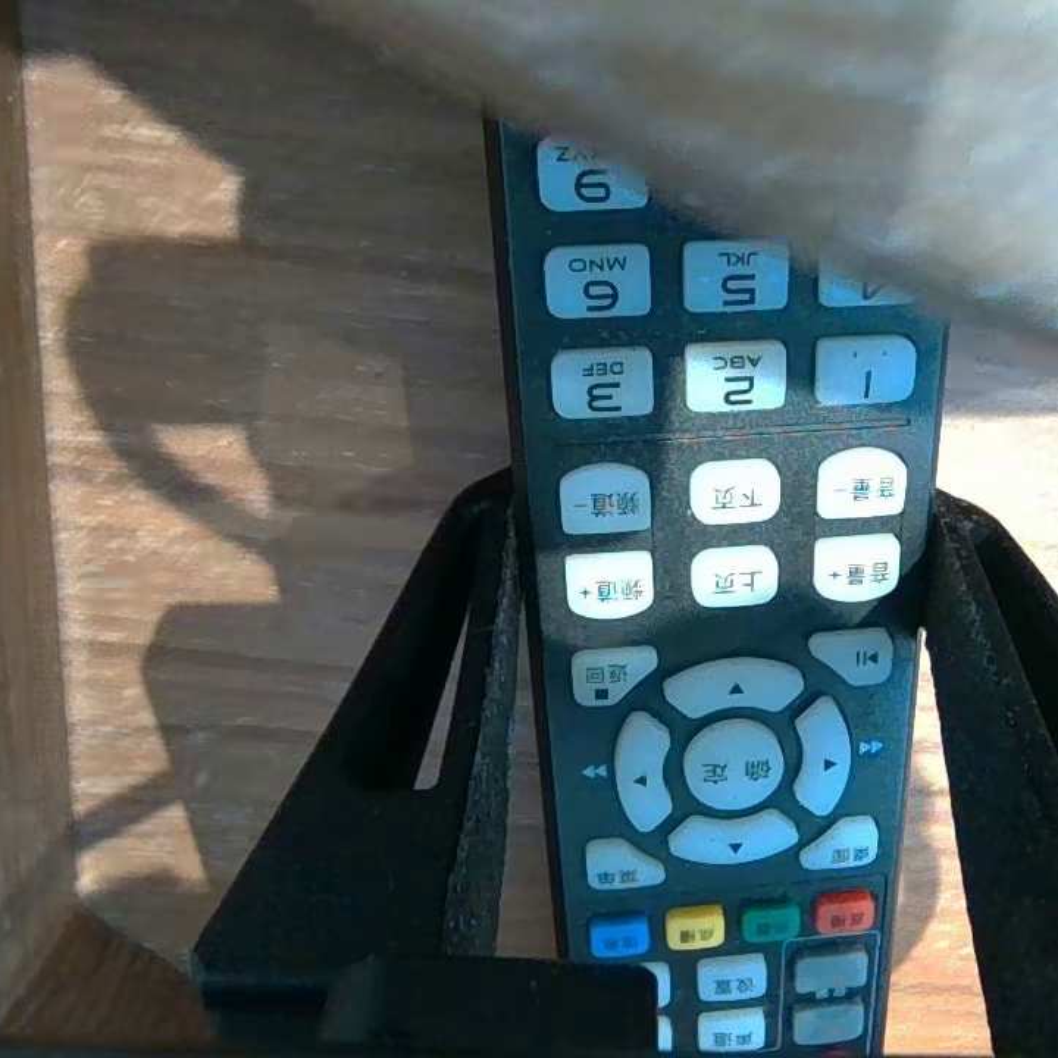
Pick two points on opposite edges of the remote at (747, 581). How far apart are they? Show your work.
Actual span ~ 5.0 cm
Edge pixels: (528, 599), (921, 568)
Span in pixels = sqrt((921 - 528)**2 + (599 - 568)**2) = 394 px
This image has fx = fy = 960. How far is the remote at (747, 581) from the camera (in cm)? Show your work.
Depth = focal length * actual span / span in pixels = 960 * 5.0 / 394 = 12.2 cm
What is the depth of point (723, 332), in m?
0.11
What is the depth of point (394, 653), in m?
0.10
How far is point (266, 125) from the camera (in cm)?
12.3
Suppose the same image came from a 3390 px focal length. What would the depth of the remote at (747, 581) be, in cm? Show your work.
Depth = focal length * actual span / span in pixels = 3390 * 5.0 / 394 = 43.0 cm
